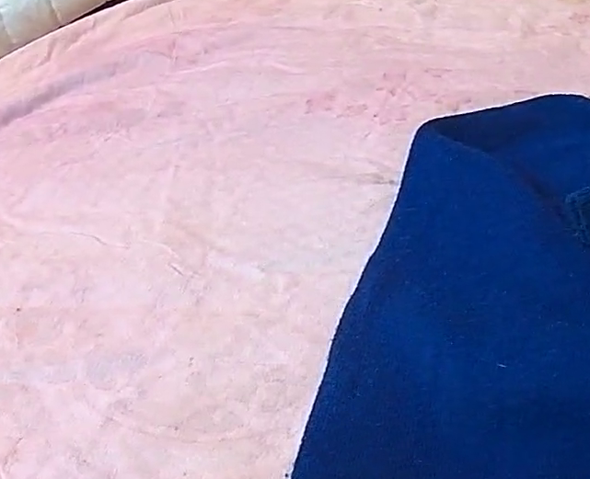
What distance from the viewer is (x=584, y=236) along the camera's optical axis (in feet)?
0.838

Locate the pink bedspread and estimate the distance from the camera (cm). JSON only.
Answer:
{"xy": [48, 278], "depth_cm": 31.7}

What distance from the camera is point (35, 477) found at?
0.219 m

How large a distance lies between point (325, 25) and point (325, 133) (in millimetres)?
209

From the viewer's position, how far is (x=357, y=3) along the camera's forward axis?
60.3cm

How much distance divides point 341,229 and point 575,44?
11.20 inches

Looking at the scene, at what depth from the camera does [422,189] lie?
0.300 m

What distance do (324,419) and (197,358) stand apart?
62 mm

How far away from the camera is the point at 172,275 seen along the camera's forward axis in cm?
30.0

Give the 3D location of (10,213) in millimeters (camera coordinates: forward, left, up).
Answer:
(380, 165, 20)

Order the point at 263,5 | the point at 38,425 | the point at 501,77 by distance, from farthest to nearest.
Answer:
the point at 263,5 > the point at 501,77 > the point at 38,425

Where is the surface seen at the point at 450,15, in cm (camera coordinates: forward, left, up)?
(54.7, -12.3, 19.1)

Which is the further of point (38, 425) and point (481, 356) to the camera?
point (38, 425)

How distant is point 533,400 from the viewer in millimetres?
186

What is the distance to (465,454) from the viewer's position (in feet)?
0.638

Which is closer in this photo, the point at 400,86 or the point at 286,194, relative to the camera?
the point at 286,194

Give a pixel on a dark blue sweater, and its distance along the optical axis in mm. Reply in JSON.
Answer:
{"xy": [554, 352], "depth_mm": 189}

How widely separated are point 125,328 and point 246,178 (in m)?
0.116

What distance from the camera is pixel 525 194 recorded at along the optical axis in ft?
0.910
